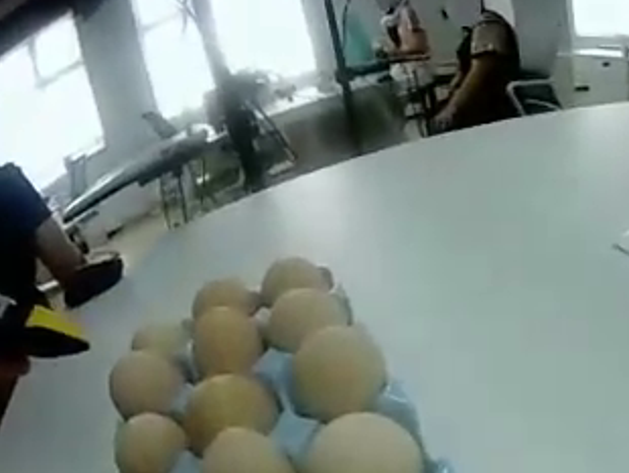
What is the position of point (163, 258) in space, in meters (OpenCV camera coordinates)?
(-0.200, 0.020, 0.541)

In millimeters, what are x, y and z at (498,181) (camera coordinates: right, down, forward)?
(195, -66, 437)

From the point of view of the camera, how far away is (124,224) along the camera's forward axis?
4176 millimetres

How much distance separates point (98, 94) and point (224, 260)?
433.0 cm

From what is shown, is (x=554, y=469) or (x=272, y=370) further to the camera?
(x=272, y=370)

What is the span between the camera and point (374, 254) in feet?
1.166

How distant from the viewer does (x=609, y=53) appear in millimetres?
2344

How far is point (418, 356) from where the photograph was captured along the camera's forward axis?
0.226 m

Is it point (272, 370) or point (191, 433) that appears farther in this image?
point (272, 370)

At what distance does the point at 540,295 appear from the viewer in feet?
0.786

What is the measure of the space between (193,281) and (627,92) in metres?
3.009

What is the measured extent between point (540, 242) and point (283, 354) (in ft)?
0.719

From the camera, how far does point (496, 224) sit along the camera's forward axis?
346 millimetres

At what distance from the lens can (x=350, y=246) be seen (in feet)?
1.261

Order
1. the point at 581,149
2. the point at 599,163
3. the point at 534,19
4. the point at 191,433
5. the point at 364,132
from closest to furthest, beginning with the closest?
1. the point at 191,433
2. the point at 599,163
3. the point at 581,149
4. the point at 364,132
5. the point at 534,19

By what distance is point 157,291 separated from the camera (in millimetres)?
446

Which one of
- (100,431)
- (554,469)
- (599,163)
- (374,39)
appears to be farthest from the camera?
(374,39)

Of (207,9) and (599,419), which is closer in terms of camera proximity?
(599,419)

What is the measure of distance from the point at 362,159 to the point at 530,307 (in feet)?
1.538

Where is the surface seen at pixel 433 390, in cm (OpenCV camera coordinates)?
(5.9, 7.7, 19.9)

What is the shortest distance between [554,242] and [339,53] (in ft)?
5.449

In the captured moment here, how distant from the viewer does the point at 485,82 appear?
5.947 ft

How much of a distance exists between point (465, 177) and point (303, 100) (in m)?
1.860
